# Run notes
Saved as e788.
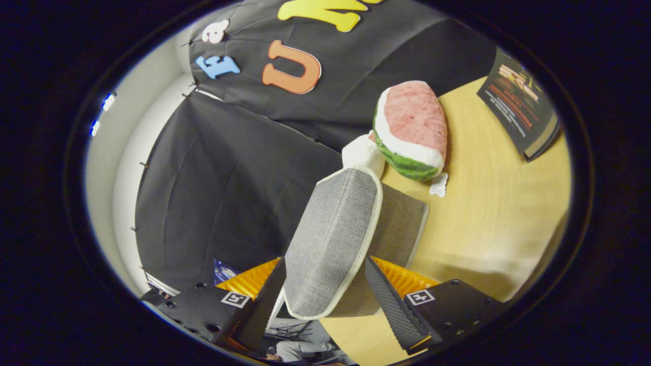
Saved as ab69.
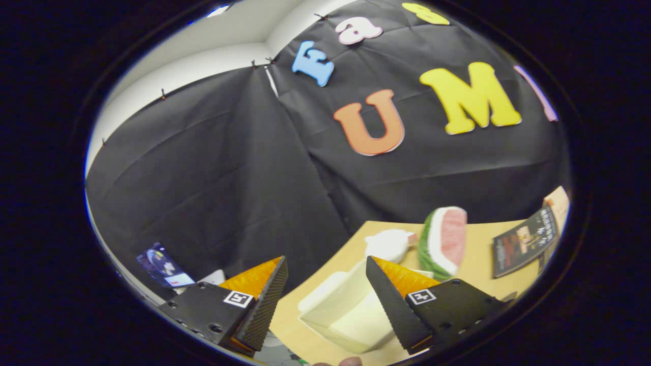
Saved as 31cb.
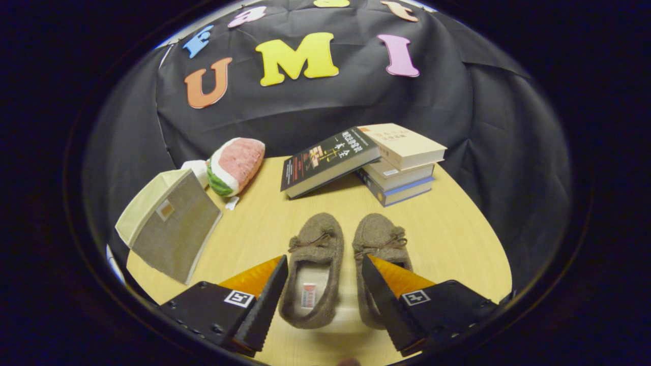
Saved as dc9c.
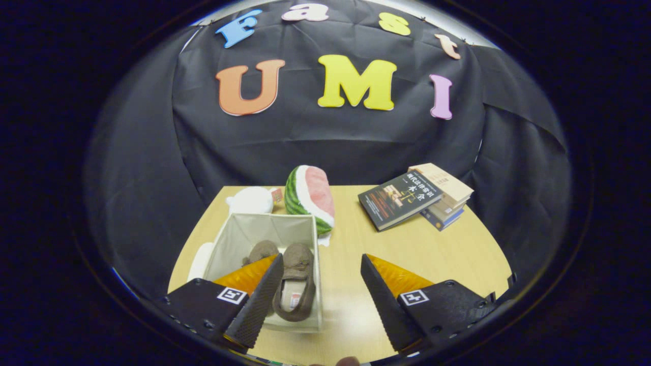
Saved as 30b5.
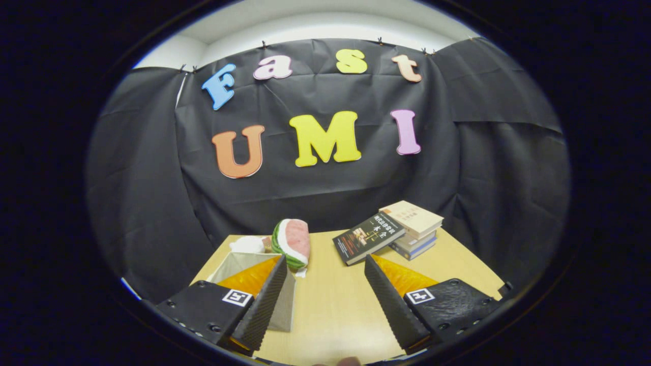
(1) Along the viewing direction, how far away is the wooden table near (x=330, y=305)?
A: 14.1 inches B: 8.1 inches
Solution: A: 14.1 inches
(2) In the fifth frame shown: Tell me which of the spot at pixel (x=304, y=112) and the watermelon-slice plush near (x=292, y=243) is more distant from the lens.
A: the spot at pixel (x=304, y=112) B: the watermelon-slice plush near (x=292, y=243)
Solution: A: the spot at pixel (x=304, y=112)
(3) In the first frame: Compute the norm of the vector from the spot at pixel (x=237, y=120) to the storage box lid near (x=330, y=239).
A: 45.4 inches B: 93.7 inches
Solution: A: 45.4 inches
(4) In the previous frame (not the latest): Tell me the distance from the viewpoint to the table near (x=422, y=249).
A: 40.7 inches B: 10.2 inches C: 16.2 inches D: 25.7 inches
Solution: C: 16.2 inches
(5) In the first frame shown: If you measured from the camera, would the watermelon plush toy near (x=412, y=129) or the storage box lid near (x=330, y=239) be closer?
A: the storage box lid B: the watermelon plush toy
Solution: A: the storage box lid
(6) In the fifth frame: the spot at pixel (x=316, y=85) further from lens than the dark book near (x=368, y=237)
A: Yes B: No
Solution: A: Yes
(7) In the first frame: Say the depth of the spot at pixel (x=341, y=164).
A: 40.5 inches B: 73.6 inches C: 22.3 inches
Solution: A: 40.5 inches
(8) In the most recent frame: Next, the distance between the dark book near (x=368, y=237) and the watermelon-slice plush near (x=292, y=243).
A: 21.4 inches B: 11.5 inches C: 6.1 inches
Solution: B: 11.5 inches
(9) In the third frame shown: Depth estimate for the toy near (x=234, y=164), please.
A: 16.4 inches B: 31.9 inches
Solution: A: 16.4 inches
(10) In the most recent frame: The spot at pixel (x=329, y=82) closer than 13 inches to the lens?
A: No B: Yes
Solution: A: No
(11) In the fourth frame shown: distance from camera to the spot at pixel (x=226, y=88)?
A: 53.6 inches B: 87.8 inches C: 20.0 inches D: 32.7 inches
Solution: C: 20.0 inches
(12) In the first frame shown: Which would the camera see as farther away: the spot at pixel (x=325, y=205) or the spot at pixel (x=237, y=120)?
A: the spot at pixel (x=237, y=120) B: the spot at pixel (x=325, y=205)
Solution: A: the spot at pixel (x=237, y=120)
